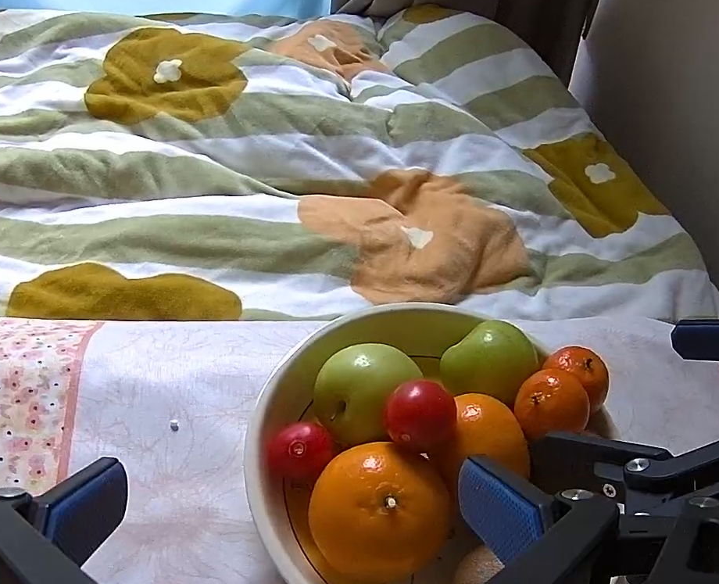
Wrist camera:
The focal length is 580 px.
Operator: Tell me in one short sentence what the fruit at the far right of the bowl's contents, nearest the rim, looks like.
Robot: It is a small, round orange fruit that looks like a mandarin.
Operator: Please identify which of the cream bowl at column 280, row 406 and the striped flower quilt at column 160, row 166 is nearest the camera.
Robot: The nearer to the camera, of the cream bowl at column 280, row 406 and the striped flower quilt at column 160, row 166, is the cream bowl.
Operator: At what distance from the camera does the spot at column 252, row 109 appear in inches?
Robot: From the viewpoint of this photo, the spot at column 252, row 109 is 30.6 inches away.
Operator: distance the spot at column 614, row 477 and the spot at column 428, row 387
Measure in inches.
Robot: Measured point to point, the spot at column 614, row 477 and the spot at column 428, row 387 are 3.8 inches apart.
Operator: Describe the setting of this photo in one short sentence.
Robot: It is a bedroom-like setting, with a rumpled patterned quilt behind a pale, faintly patterned surface.
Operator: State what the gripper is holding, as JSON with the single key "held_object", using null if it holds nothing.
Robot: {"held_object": null}
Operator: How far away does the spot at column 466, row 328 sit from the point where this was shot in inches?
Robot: In this image, the depth of the spot at column 466, row 328 is roughly 13.3 inches.
